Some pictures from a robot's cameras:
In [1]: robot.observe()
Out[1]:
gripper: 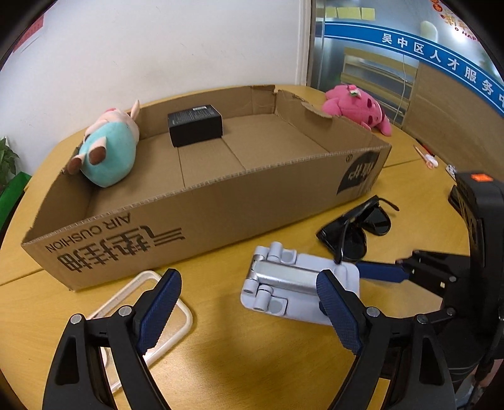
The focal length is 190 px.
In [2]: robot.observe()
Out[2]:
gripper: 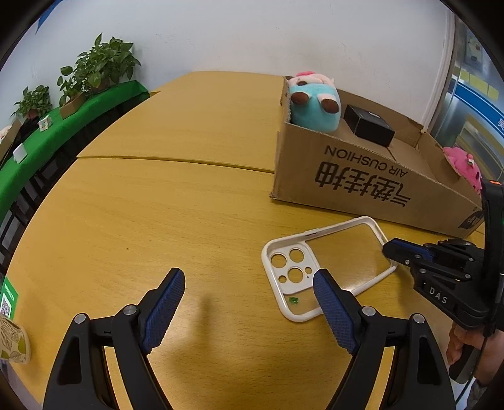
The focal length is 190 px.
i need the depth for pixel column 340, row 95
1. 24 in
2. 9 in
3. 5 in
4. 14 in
4
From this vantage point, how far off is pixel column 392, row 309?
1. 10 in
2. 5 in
2
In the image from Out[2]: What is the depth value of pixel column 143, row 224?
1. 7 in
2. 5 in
1
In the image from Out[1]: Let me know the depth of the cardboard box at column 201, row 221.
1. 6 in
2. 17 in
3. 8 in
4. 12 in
1
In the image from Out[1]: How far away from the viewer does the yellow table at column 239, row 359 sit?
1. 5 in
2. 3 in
1
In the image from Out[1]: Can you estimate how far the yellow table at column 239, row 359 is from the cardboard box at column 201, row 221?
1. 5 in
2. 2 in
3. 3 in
1
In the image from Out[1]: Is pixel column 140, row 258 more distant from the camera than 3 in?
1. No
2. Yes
2
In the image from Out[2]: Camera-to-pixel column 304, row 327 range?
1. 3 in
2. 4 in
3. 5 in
3
